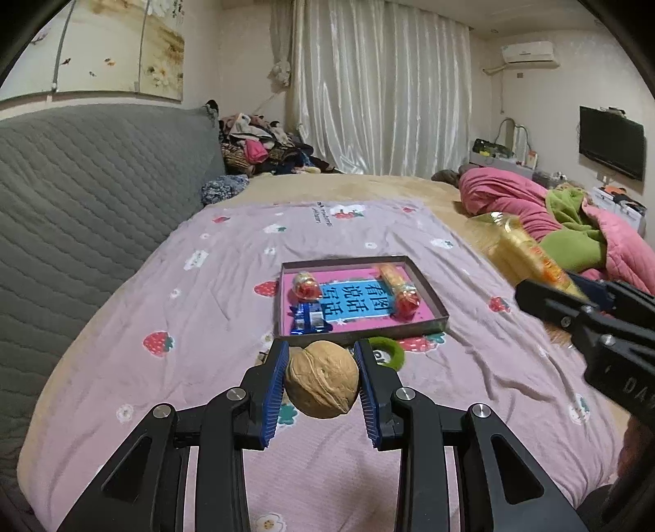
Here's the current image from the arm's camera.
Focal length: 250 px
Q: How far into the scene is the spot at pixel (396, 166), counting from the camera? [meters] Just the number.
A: 2.58
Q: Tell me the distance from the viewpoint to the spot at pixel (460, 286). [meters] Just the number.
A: 0.53
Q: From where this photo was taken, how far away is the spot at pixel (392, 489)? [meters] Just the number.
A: 0.20
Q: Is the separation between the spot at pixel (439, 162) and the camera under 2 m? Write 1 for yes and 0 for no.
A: 0
